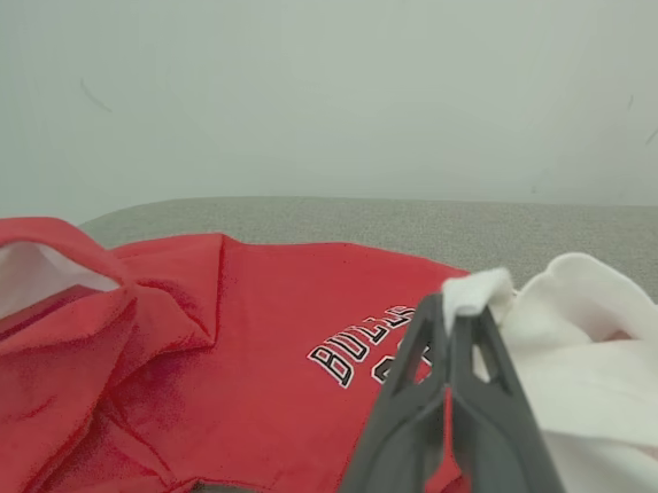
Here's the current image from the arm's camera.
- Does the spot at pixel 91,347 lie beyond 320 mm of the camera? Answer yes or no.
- no
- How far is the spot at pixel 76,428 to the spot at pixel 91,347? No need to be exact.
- They're about 3 cm apart.
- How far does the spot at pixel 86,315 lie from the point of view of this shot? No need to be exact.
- The depth is 20 cm.
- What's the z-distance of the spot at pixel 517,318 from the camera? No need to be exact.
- It's 11 cm away.
